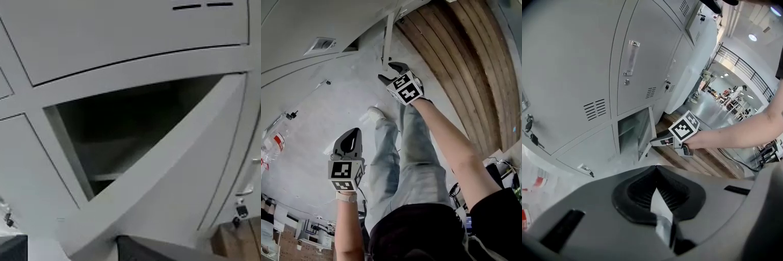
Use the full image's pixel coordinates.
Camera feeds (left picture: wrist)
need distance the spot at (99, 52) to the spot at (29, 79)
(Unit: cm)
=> roughly 9.0 centimeters
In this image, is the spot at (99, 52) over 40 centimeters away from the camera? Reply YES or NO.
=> NO
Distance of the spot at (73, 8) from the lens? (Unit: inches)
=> It's 6.0 inches away.
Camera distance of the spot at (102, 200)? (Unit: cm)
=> 9.5 centimeters.
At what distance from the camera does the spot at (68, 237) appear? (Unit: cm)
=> 7.6 centimeters or so.
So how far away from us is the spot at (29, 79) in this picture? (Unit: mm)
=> That's 187 millimeters.
